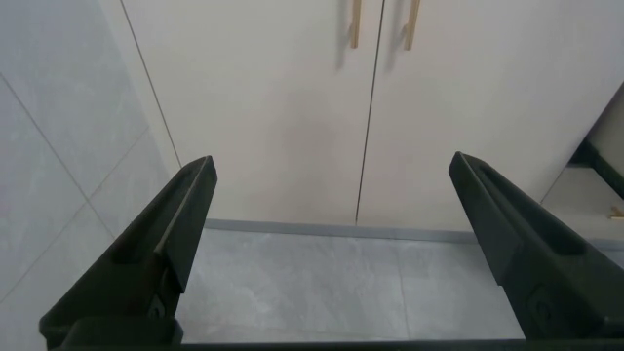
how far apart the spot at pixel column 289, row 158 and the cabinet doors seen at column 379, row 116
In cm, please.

In the real scene, the spot at pixel column 289, row 158 and the cabinet doors seen at column 379, row 116 are separated by 20 centimeters, point to point.

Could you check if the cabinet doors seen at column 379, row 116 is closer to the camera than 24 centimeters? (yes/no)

no

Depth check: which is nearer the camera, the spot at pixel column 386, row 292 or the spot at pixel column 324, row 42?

Between the spot at pixel column 386, row 292 and the spot at pixel column 324, row 42, the one more in the foreground is the spot at pixel column 324, row 42.

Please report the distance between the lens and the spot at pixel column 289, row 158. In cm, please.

The image puts the spot at pixel column 289, row 158 at a depth of 64 centimeters.

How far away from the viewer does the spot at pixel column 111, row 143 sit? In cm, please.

The image puts the spot at pixel column 111, row 143 at a depth of 51 centimeters.

